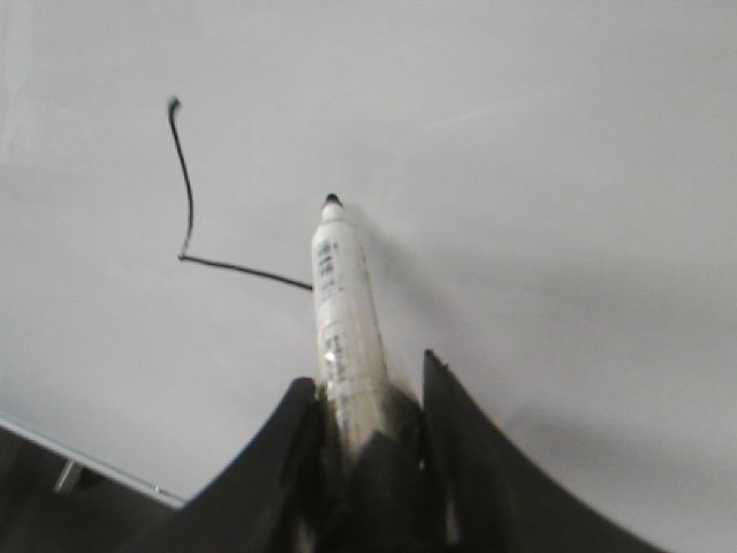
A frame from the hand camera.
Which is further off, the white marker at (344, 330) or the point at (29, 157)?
the point at (29, 157)
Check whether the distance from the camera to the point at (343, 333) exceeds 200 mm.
no
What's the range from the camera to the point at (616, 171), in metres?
0.155 m
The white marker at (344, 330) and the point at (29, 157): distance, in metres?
0.219 m
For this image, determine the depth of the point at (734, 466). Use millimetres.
193 mm
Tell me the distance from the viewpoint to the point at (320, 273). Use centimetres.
14.7 cm
